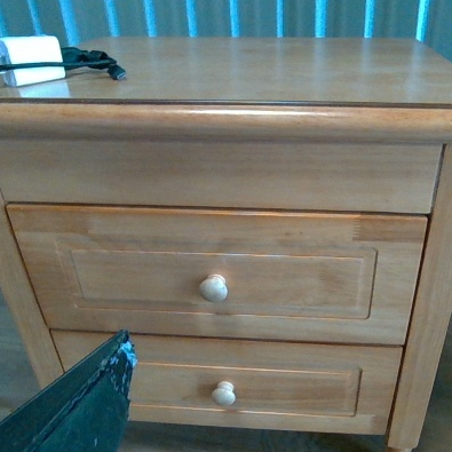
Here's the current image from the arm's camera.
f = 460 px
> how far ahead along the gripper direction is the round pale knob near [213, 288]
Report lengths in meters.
Roughly 0.256 metres.
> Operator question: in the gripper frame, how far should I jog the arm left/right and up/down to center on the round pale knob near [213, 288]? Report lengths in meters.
0.063 metres left, then 0.174 metres down.
